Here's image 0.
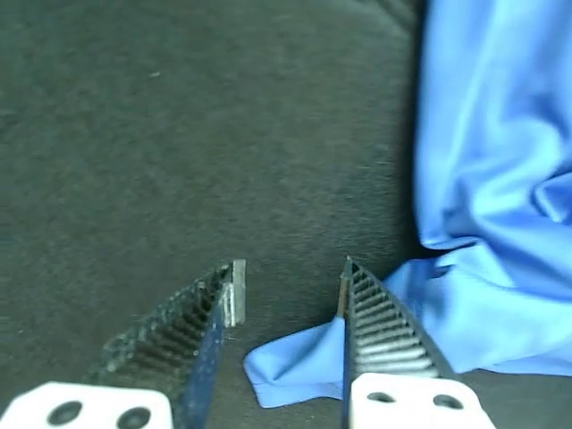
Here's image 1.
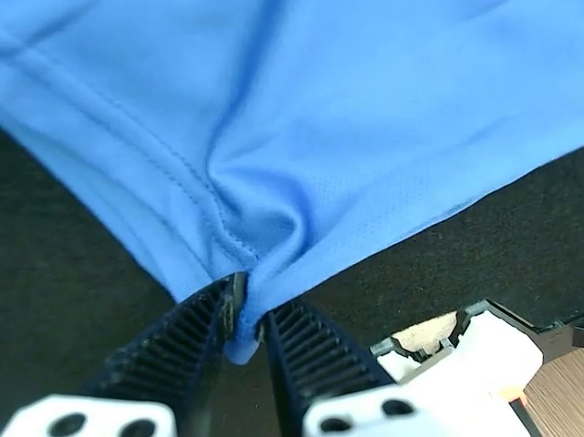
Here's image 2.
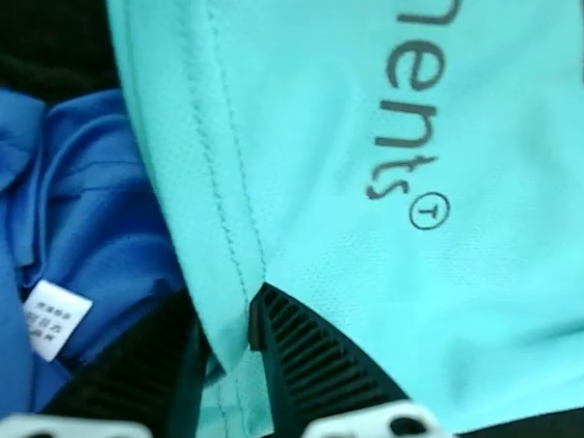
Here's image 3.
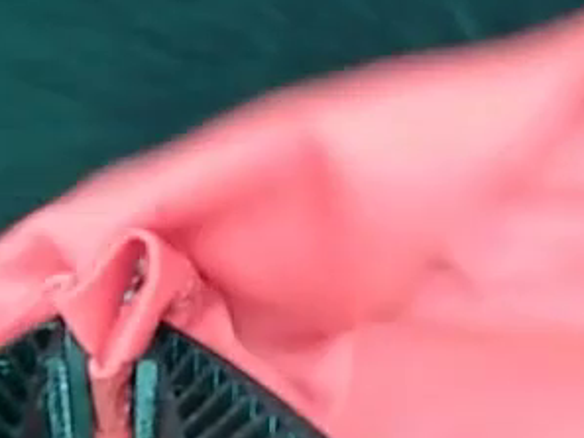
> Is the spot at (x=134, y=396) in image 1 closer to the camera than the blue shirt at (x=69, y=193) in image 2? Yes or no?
yes
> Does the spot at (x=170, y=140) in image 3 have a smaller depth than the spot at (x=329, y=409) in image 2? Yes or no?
no
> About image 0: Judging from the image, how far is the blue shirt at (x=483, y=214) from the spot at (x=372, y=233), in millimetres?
57 mm
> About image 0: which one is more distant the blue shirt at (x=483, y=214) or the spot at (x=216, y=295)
the blue shirt at (x=483, y=214)
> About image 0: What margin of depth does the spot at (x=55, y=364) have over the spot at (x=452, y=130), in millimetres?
73 mm
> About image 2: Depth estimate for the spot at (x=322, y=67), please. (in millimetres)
135 mm
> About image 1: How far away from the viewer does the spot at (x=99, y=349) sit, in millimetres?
190 mm
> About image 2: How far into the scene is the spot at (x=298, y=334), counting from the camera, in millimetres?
104 mm
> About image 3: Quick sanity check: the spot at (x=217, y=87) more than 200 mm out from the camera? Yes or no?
no
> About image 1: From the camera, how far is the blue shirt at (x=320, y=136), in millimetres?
145 mm
